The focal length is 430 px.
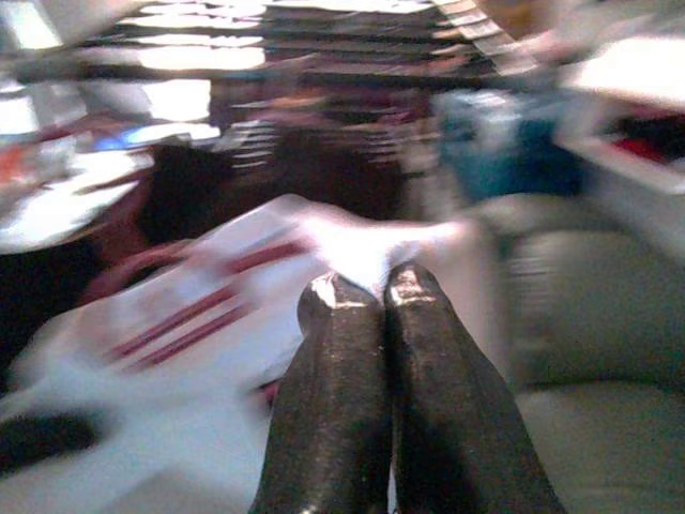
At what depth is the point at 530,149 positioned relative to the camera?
0.832 m

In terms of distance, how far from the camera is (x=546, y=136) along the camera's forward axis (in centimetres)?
81.1

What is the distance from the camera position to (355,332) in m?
0.068

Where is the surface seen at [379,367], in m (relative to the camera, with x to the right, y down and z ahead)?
(0.006, 0.018, 0.065)

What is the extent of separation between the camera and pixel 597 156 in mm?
759

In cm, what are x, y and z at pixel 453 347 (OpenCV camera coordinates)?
(1.7, 1.5, 6.6)

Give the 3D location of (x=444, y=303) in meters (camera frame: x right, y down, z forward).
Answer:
(0.018, 0.009, 0.077)

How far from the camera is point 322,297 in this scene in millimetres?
76

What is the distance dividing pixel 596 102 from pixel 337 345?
2.866 feet

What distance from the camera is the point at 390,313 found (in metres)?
0.077

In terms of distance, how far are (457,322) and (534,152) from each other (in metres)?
0.859

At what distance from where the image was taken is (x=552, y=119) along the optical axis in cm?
80.3

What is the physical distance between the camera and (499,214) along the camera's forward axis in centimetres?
79.3

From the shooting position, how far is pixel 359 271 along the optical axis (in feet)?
0.310

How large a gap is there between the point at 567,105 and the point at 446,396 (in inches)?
36.28
